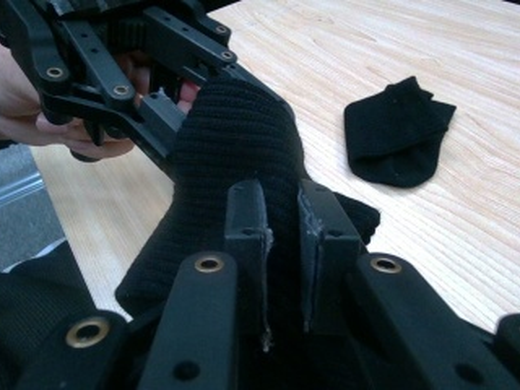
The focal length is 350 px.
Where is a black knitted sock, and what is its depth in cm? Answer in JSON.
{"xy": [395, 121], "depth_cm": 29.0}
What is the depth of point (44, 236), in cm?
102.3
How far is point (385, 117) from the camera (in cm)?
29.8
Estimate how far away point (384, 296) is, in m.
0.062
